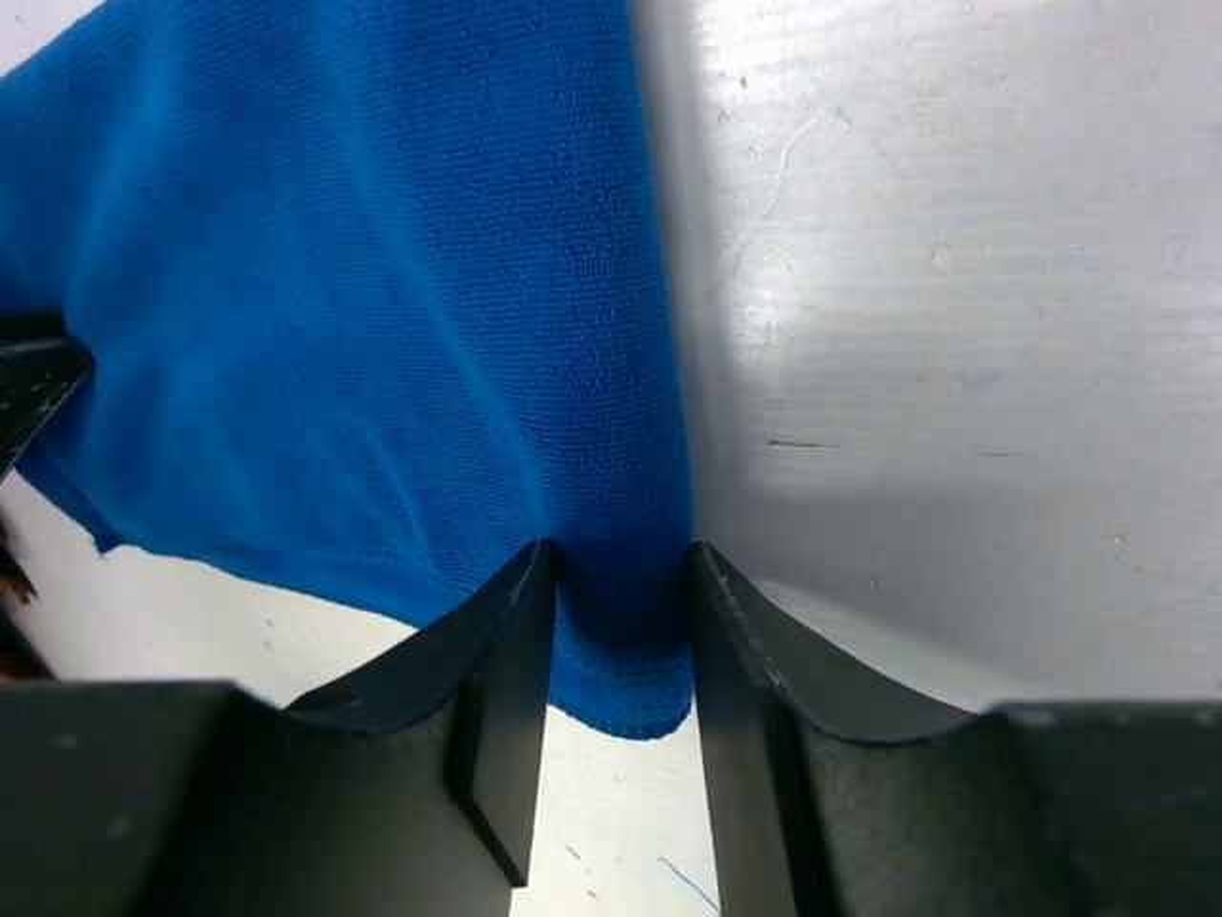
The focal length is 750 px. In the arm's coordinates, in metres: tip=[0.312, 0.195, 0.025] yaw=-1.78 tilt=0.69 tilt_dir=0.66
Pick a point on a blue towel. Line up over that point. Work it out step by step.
Blue towel: at (340, 237)
Going straight down, the gripper lands at: (619, 560)
Offset right in the image ≈ -0.068 m
Offset up in the image ≈ 0.056 m
Image right, in the arm's axes = (cos(yaw), sin(yaw)) = (cos(-1.78), sin(-1.78)) = (-0.208, -0.978)
Image up, in the arm's axes = (-sin(yaw), cos(yaw)) = (0.978, -0.208)
Move = offset right · image right + offset up · image up = -0.068 · (-0.208, -0.978) + 0.056 · (0.978, -0.208) = (0.069, 0.055) m
Target = tip + move = (0.312, 0.195) + (0.069, 0.055) = (0.381, 0.250) m
Distance to move = √(0.069² + 0.055²) = 0.088 m
Lined up before moving (within 0.02 m)? 0.088 ≥ 0.02, so no
